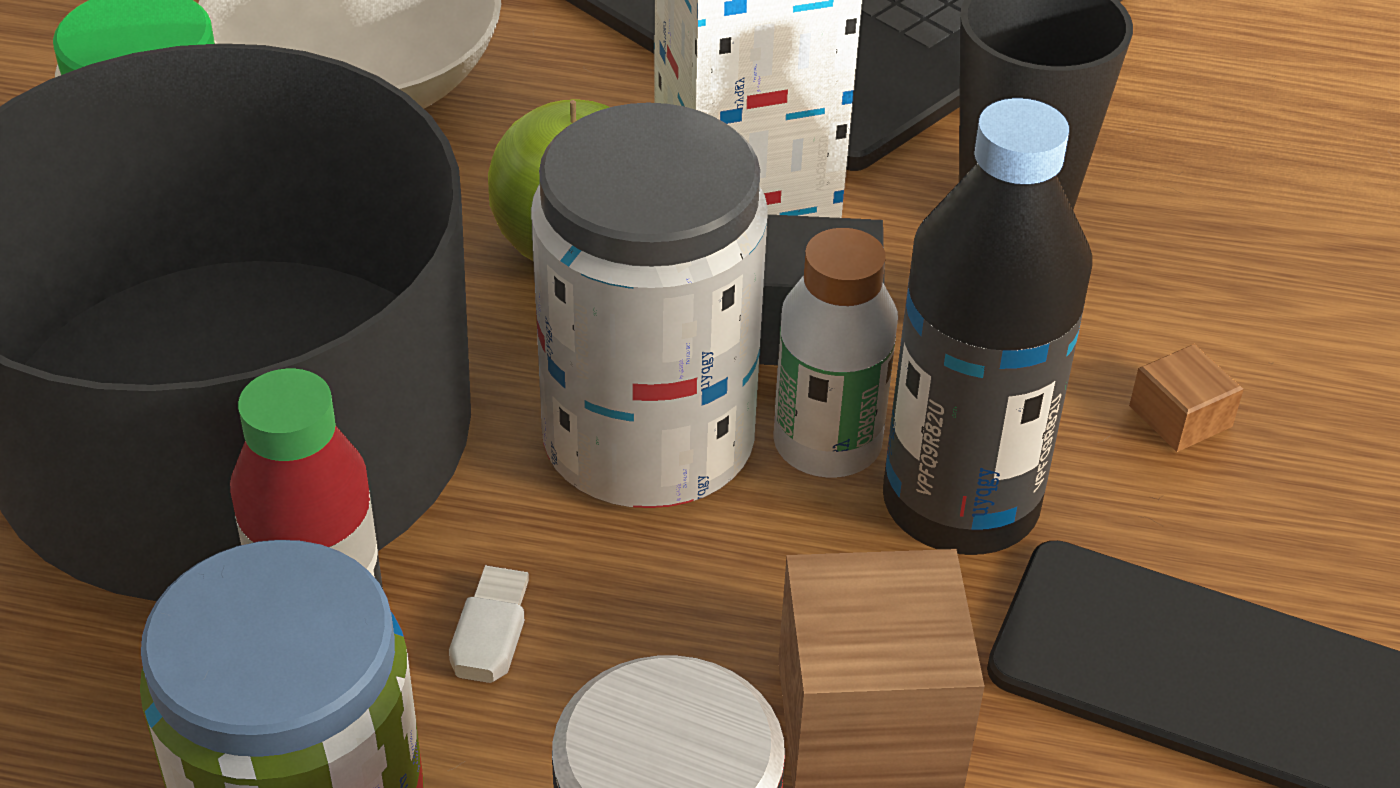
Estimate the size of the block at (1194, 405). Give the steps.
Physical span ≈ 4.1 cm
Edges: (1150, 363), (1221, 431)
Apparent span = √((1221 - 1150)² + (431 - 363)²) = 98 px
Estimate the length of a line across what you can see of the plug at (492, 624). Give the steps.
Physical span ≈ 2.3 cm
Edges: (461, 614), (519, 633)
Apparent span = √((519 - 461)² + (633 - 614)²) = 61 px
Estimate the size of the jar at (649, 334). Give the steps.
Physical span ≈ 15.6 cm
Edges: (649, 103), (649, 507)
Apparent span = 507 - 103 = 404 px
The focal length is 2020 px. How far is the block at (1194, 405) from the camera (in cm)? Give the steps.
Depth = focal length · physical span / apparent span = 2020 · 4.1 / 98 = 84.5 cm
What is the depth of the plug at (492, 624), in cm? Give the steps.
Depth = focal length · physical span / apparent span = 2020 · 2.3 / 61 = 76.2 cm
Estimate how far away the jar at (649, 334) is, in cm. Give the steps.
Depth = focal length · physical span / apparent span = 2020 · 15.6 / 404 = 78.0 cm
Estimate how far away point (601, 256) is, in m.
0.707
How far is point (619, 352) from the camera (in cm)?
73.1
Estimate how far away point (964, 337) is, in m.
0.706
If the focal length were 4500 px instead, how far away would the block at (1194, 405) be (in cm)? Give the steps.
Depth = focal length · physical span / apparent span = 4500 · 4.1 / 98 = 188.3 cm
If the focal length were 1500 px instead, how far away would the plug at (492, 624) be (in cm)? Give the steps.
Depth = focal length · physical span / apparent span = 1500 · 2.3 / 61 = 56.6 cm
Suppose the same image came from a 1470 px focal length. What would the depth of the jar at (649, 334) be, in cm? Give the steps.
Depth = focal length · physical span / apparent span = 1470 · 15.6 / 404 = 56.8 cm
